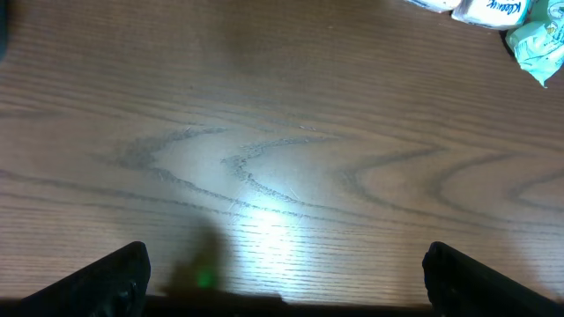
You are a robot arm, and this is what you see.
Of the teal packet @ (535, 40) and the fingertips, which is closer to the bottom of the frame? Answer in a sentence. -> The fingertips are closer to the bottom edge than the teal packet @ (535, 40).
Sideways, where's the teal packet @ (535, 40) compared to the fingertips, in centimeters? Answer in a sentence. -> Lining my fingers up with the teal packet @ (535, 40) takes a sideways move of 21.9cm right.
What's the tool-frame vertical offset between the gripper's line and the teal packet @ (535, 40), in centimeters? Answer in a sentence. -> To bring the jaws onto the teal packet @ (535, 40) vertically in the wrist view, the gripper should travel 5.6cm up.
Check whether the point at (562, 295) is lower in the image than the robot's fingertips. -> Yes.
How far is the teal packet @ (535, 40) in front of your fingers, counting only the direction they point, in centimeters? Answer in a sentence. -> The forward offset of the teal packet @ (535, 40) from the gripper's fingertips along the gripper's axis is 19.6cm.
